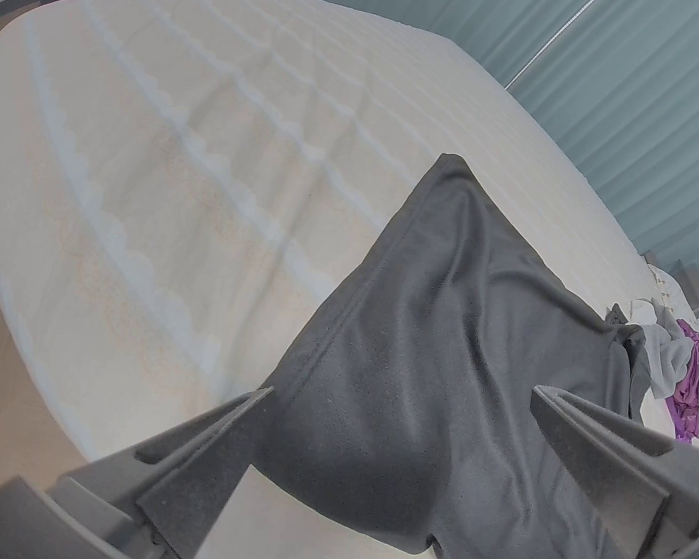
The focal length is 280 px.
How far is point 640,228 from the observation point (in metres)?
1.02

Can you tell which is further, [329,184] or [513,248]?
[513,248]

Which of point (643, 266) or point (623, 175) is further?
point (623, 175)

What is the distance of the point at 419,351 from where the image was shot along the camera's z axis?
16.8 cm

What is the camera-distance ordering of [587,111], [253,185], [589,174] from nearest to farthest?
[253,185] < [587,111] < [589,174]

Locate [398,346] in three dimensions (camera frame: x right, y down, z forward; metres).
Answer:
(0.027, 0.039, 0.156)

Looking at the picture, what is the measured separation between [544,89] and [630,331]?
1.35 meters

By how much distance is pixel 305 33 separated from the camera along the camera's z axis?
317 millimetres

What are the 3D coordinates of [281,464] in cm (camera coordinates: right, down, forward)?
(-3.2, 8.0, 11.0)

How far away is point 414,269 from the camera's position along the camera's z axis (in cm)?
18.7

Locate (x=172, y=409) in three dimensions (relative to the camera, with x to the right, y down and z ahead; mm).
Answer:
(-80, 57, 110)

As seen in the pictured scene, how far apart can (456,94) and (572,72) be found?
1.12 meters

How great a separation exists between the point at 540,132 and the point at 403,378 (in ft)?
3.74

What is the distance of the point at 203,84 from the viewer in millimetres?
193

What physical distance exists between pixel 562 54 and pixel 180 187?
166.2cm

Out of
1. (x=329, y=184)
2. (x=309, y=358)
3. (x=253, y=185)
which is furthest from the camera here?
(x=329, y=184)

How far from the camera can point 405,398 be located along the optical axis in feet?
0.46

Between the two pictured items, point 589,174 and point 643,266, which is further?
point 589,174

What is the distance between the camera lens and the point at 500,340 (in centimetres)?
20.1

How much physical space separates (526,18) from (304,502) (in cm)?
177.7

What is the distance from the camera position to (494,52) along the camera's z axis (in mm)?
1032

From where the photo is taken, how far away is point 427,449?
0.13m

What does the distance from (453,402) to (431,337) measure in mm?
45
